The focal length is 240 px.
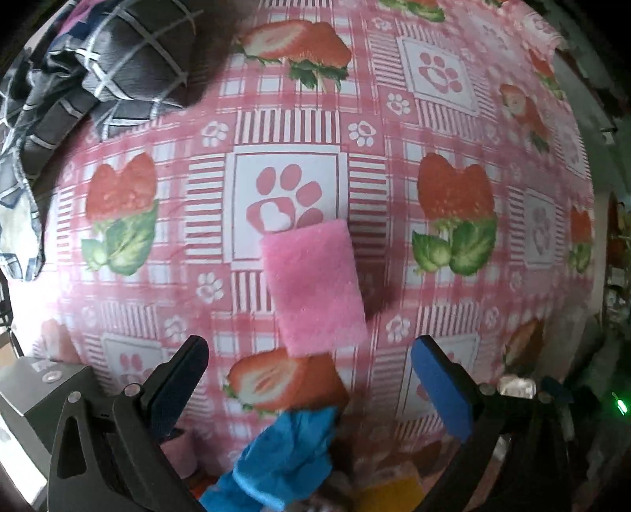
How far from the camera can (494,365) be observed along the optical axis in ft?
0.55

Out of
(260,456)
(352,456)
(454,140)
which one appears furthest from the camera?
(352,456)

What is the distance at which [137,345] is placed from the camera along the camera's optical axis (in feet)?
0.46

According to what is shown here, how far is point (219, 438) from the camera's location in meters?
0.16

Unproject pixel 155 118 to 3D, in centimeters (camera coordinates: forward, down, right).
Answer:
(12.1, -10.6, -10.9)

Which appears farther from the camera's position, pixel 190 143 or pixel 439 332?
pixel 439 332

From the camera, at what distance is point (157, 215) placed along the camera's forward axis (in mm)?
131

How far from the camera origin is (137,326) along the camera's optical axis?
0.14 metres

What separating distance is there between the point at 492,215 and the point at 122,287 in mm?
282

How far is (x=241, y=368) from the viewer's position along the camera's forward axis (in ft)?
0.49

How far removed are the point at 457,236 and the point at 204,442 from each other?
0.26 metres

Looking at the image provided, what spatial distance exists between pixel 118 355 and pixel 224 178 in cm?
16.3

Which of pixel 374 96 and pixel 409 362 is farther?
pixel 409 362

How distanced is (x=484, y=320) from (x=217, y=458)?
26.4 centimetres

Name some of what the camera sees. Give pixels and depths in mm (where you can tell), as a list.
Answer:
- dark checked blanket (98, 75)
- yellow sponge (390, 496)
- pink sponge (318, 287): 122 mm
- pink strawberry-print tablecloth (394, 129): 134 mm
- blue crumpled cloth (287, 456): 112 mm
- grey box (34, 390)

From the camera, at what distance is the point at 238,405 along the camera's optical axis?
5.98 inches

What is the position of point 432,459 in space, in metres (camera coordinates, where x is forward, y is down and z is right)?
(0.179, 0.211, 0.136)

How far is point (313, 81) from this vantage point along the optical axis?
0.13 m
